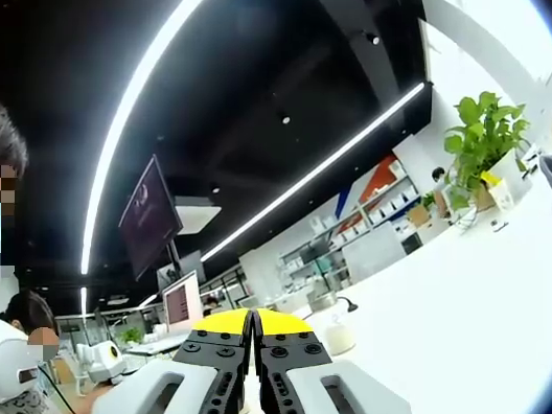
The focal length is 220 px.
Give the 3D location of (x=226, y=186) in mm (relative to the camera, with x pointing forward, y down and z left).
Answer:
(3630, -345, 830)

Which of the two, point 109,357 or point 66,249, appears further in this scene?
point 66,249

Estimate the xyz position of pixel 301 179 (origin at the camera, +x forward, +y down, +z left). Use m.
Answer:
(4.135, -0.522, -0.487)

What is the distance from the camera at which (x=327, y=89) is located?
108.47 inches

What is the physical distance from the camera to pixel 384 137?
440.2cm

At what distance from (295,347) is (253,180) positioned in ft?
12.405

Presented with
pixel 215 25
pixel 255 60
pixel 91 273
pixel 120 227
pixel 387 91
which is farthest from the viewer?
pixel 91 273

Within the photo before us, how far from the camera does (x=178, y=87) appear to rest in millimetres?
1873

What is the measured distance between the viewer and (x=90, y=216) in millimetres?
2224

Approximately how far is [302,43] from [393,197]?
3.911 metres

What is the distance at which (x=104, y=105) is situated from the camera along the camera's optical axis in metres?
1.532

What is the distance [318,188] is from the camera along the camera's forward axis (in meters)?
5.080

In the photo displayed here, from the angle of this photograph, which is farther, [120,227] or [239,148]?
[239,148]

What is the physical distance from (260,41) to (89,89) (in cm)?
178.9

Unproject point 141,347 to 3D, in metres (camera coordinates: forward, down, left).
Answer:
(0.618, 0.561, 0.512)

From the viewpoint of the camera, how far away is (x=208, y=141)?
8.902 ft

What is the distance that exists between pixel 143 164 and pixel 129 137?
50.1 centimetres

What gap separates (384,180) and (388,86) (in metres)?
2.372

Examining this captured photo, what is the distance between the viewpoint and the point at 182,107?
210.7 centimetres

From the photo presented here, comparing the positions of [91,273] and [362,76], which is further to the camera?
[91,273]

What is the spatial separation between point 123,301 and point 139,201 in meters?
5.601

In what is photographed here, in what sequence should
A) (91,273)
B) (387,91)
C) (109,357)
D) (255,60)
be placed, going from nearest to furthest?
(109,357) → (255,60) → (387,91) → (91,273)

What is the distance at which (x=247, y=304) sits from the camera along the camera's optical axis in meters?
3.930
